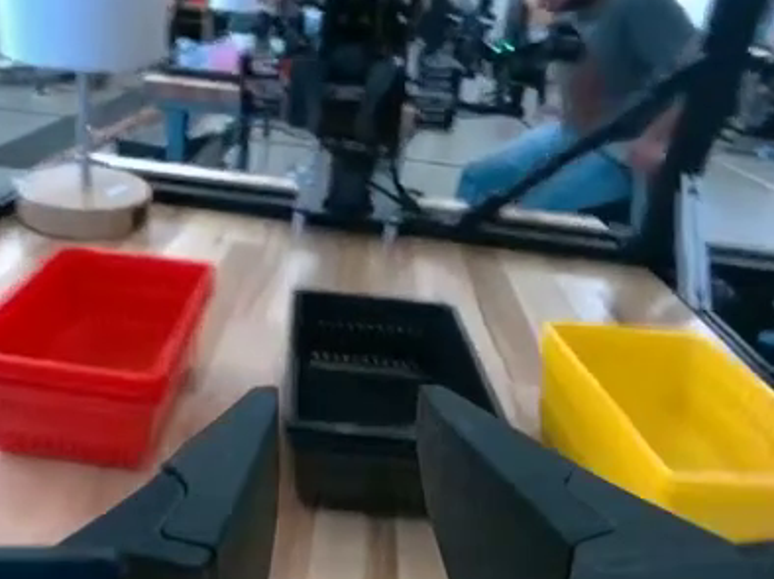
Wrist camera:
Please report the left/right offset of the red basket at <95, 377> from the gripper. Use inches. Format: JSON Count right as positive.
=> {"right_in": -5}
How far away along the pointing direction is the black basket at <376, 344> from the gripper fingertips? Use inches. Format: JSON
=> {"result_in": 13}
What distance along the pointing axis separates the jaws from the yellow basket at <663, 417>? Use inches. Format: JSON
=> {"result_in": 12}
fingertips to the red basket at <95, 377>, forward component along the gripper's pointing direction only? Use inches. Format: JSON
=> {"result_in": 8}
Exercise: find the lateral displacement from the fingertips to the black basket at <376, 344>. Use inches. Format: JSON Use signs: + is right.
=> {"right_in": 2}
